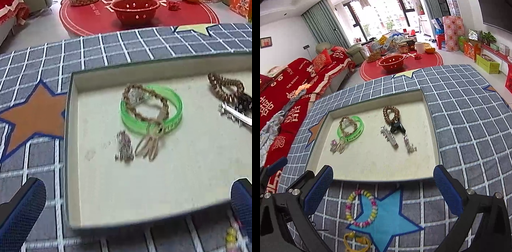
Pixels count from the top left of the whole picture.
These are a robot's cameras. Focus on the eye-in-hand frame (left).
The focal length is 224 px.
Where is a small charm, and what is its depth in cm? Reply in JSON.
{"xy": [124, 145], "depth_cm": 23.1}
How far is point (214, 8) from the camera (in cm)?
216.5
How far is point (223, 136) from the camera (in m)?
0.244
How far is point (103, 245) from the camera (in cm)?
16.9
